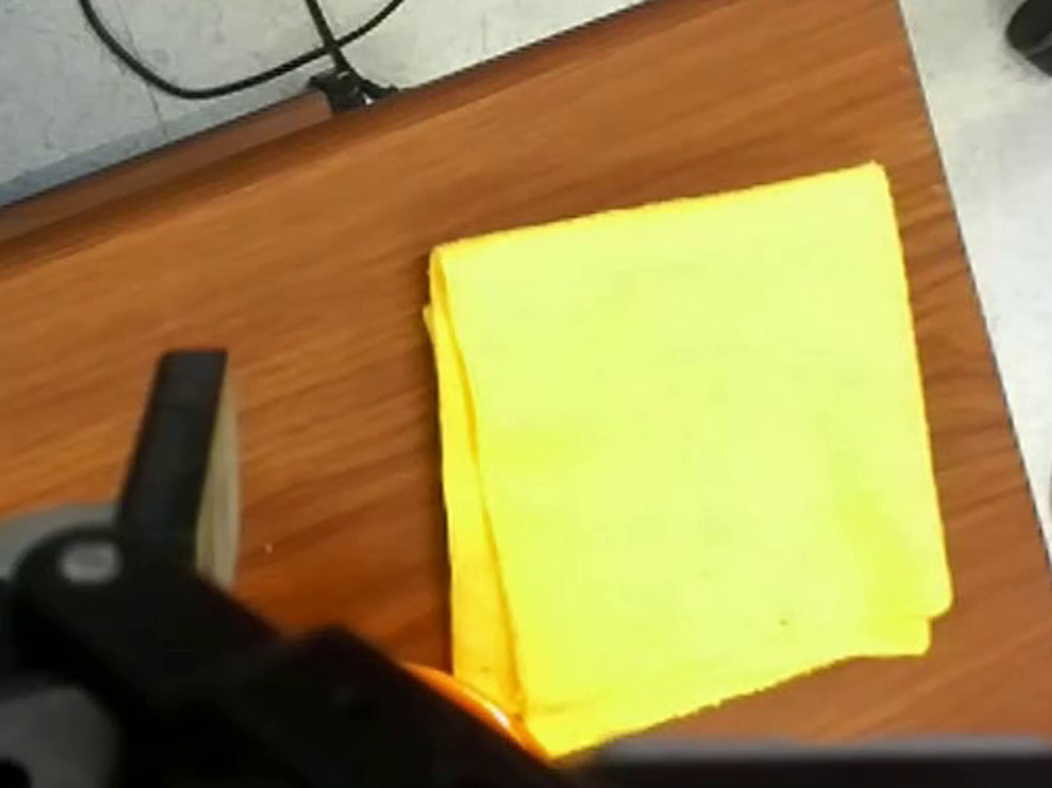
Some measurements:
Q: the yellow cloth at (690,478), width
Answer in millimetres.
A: about 151 mm
